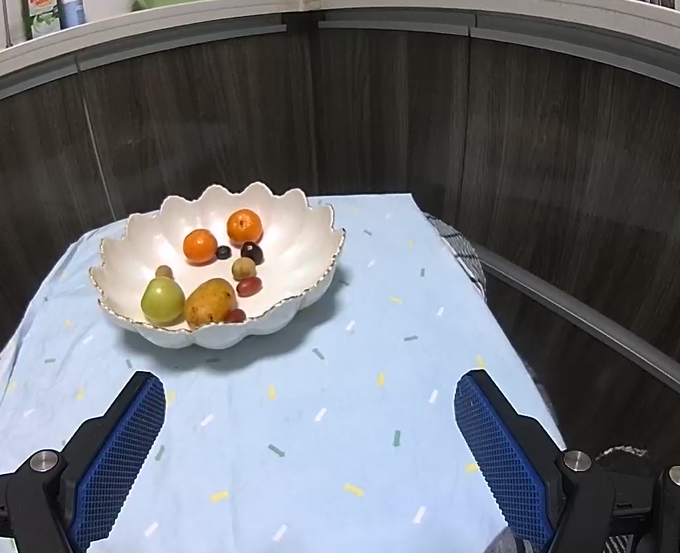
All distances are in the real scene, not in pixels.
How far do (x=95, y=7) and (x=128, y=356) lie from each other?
39.81 inches

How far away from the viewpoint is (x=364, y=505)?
26.1cm

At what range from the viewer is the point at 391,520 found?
24.9 centimetres

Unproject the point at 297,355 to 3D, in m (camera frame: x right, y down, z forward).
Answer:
(-0.040, 0.076, 0.388)

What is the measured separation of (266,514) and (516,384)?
0.771 ft

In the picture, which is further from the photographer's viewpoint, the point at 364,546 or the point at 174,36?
the point at 174,36

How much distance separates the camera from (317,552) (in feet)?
0.758

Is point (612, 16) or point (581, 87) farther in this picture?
point (581, 87)

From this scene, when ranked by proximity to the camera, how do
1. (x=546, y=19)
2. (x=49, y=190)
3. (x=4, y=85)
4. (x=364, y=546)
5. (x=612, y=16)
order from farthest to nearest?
(x=49, y=190), (x=4, y=85), (x=546, y=19), (x=612, y=16), (x=364, y=546)

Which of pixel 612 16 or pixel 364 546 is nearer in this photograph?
pixel 364 546

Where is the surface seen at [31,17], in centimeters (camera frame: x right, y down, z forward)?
(-74.5, -63.4, 64.2)

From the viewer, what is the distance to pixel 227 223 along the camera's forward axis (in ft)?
1.702

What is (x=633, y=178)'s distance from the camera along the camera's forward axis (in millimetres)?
371

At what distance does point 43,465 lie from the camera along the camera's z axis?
63 mm

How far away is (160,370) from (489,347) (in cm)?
32.0

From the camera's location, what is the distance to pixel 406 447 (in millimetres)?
300

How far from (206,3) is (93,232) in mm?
432

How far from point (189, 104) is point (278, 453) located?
60.3 cm

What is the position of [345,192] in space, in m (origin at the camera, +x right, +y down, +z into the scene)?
(0.012, -0.174, 0.842)

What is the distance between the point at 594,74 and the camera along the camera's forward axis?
0.355 meters

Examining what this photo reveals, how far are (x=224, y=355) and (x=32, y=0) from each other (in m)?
1.007

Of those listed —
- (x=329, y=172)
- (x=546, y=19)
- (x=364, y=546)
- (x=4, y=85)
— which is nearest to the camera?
(x=364, y=546)

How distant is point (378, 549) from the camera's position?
23.2 cm
